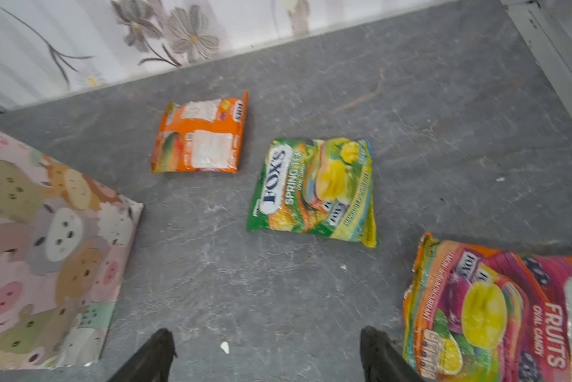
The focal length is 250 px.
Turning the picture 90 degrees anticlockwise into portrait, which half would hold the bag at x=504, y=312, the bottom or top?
top
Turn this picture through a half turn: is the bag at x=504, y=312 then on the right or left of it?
left
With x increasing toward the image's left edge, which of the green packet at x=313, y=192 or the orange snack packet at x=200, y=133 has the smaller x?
the green packet
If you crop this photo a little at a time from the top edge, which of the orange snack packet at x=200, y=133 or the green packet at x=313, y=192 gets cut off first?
the orange snack packet
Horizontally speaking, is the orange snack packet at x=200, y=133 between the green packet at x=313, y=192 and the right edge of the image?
no
